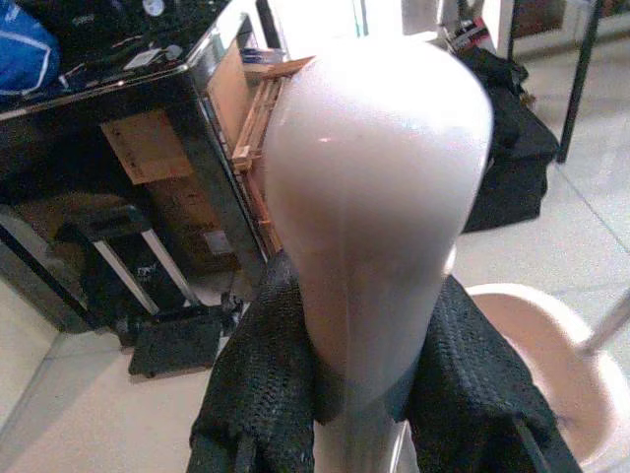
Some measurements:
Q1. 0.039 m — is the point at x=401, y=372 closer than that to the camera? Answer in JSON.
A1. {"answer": false}

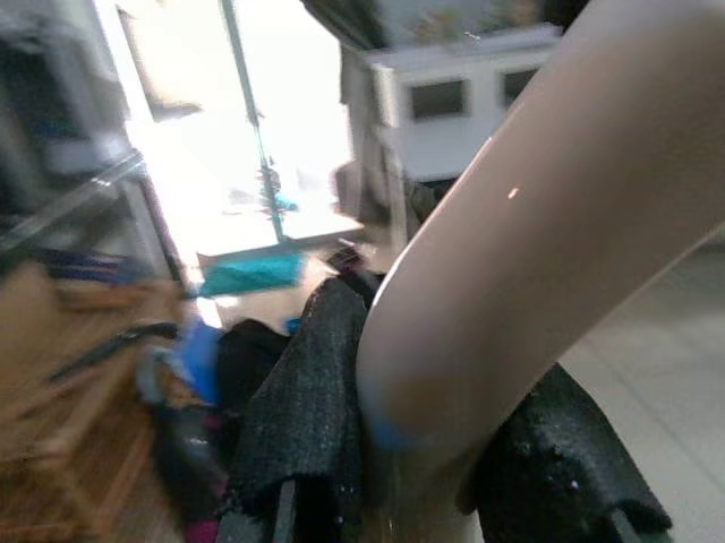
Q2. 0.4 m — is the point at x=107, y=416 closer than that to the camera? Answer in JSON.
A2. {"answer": false}

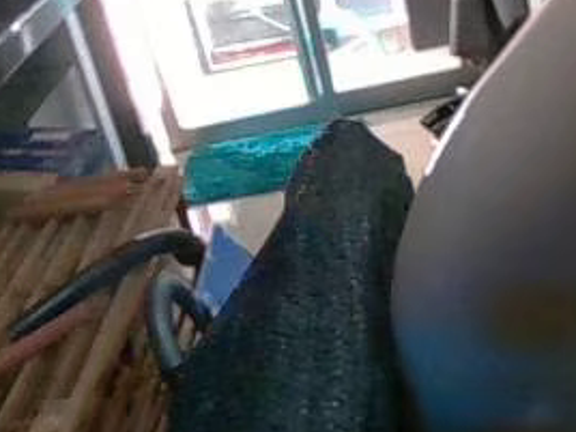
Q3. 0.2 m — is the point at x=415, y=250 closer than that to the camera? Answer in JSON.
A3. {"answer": true}

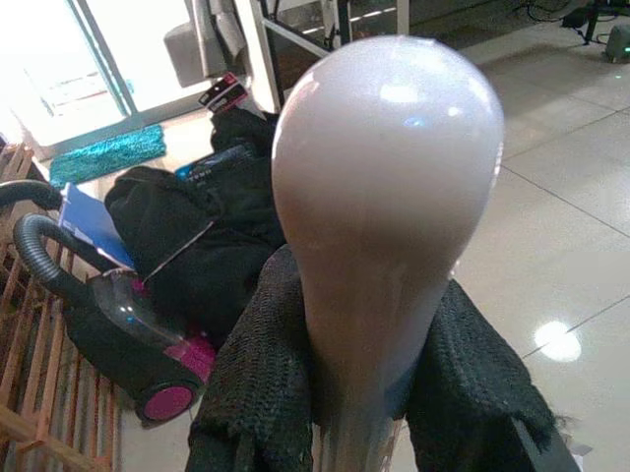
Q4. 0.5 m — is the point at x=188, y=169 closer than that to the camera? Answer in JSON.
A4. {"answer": false}

